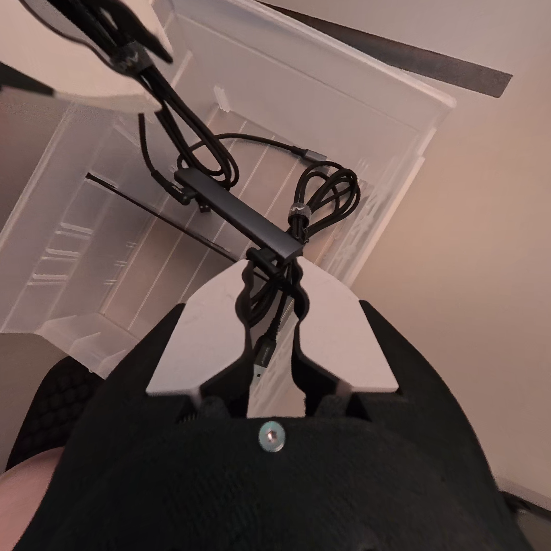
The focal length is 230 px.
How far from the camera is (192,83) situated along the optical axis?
213mm

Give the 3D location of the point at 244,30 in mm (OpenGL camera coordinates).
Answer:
(-21, 164, -155)

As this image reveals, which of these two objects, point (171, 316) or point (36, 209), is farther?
point (36, 209)

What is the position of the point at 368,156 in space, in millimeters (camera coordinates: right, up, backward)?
(80, 101, -197)

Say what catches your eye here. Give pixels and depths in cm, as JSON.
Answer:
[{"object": "bin", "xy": [351, 89], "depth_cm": 15.1}, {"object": "hub", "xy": [238, 211], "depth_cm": 15.5}]

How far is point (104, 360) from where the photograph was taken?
0.673 feet

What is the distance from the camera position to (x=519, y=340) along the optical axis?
0.715 feet

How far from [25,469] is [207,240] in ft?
0.869

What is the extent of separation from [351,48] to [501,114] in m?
0.196

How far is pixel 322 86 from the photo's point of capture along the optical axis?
6.29 inches

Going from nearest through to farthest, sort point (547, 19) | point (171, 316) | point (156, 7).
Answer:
point (171, 316) < point (156, 7) < point (547, 19)

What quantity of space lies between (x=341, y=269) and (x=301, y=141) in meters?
0.151

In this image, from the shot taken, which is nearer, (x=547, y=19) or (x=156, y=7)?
(x=156, y=7)

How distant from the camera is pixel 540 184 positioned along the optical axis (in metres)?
0.218

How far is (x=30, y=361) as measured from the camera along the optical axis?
0.870 feet

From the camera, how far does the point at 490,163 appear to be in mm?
222

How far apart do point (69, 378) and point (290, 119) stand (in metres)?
0.339

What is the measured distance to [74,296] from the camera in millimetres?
221
